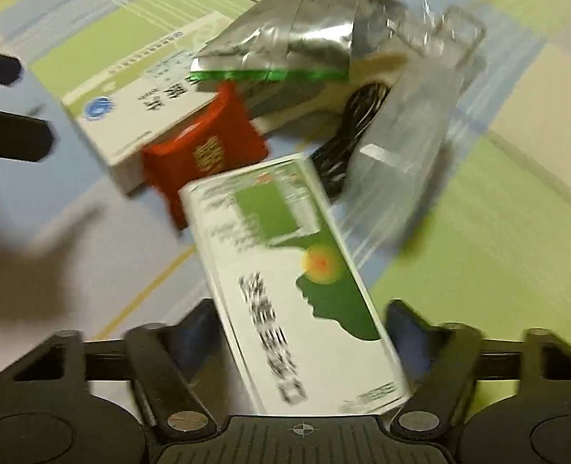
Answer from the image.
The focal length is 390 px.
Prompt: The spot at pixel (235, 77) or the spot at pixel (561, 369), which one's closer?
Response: spot at pixel (561, 369)

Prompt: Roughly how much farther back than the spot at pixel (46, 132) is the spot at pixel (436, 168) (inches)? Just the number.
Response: 2.7

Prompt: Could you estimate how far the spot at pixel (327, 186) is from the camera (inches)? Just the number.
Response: 7.6

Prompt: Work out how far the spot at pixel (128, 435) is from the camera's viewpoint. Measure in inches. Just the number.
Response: 2.1

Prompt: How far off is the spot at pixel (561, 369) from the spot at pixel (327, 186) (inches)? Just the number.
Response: 5.6

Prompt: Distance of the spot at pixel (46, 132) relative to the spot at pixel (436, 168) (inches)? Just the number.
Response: 7.8

